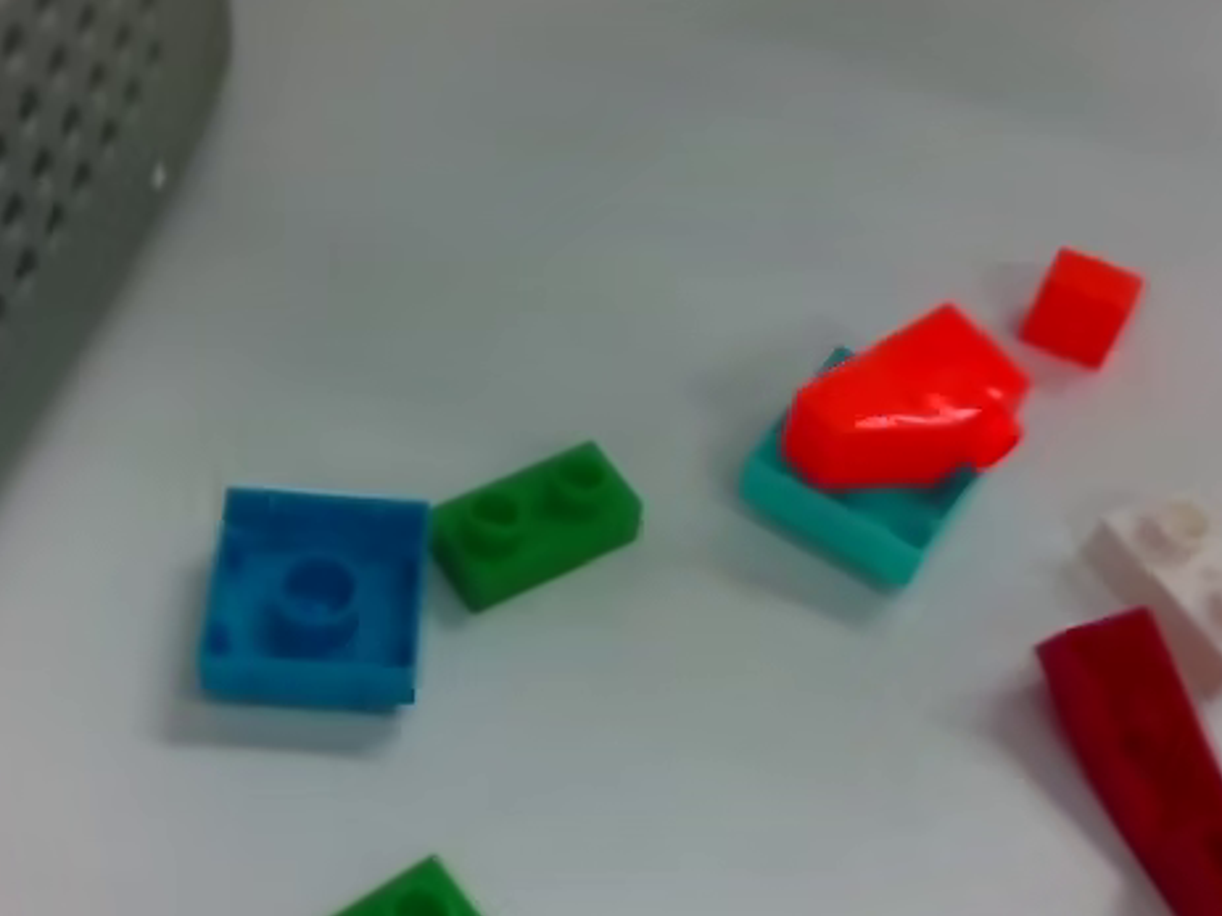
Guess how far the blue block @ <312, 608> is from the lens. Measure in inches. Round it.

Roughly 9 in.

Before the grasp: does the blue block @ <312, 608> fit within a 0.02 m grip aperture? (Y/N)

N

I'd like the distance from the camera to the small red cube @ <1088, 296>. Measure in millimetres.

I'd say 279 mm.

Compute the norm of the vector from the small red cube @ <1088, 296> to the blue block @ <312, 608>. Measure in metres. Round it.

roughly 0.15 m

